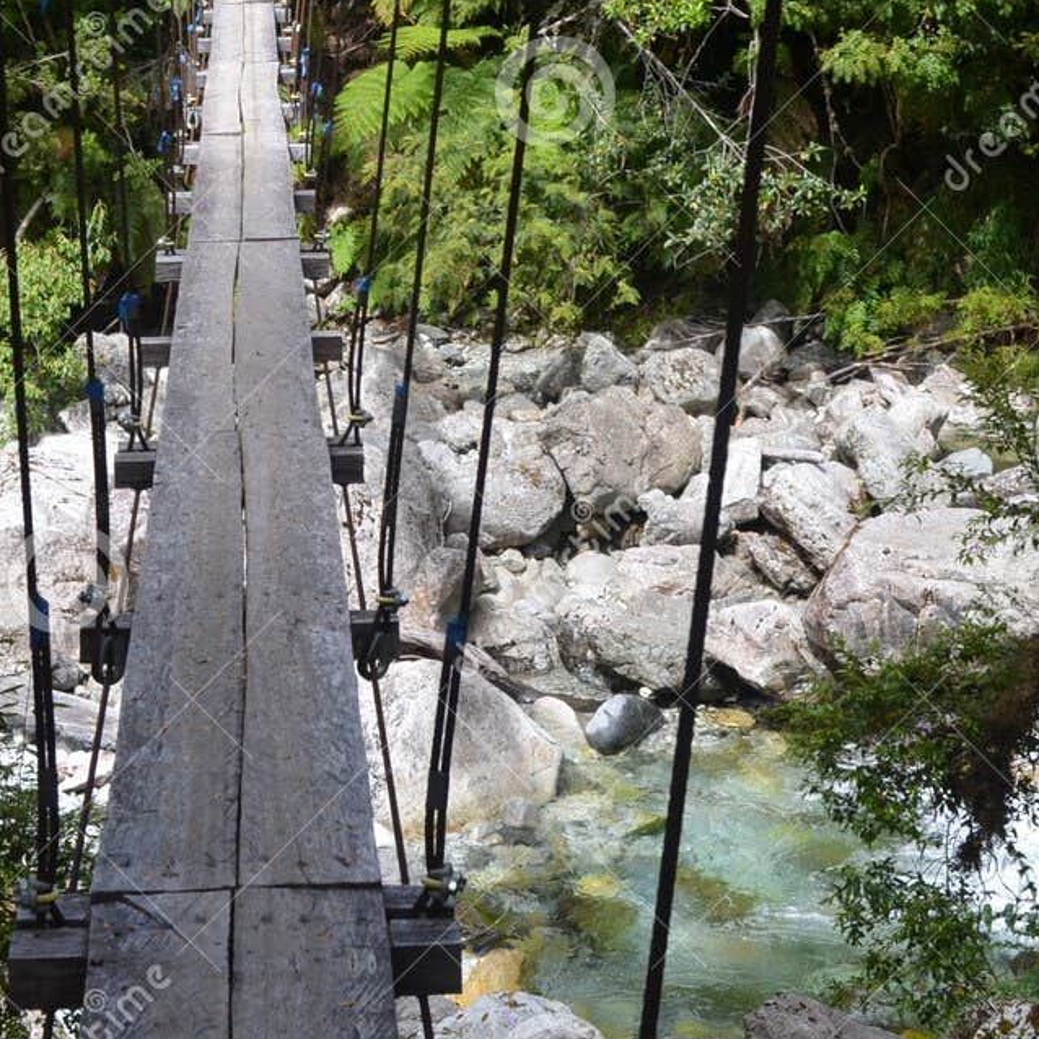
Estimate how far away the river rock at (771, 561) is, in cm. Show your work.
Opposite edges: (750, 528), (806, 596)
Actual size ≈ 37.3 cm
Size in pixels = √((806 − 750)² + (596 − 528)²) = 88 px
Focal length ≈ 1830 px
Distance from the camera = focal length × actual size / size in pixels = 1830 × 37.3 / 88 = 775.7 cm
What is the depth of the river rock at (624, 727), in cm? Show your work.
Opposite edges: (590, 746), (653, 699)
Actual size ≈ 30.5 cm
Size in pixels = √((653 − 590)² + (746 − 699)²) = 79 px
Distance from the camera = focal length × actual size / size in pixels = 1830 × 30.5 / 79 = 706.5 cm
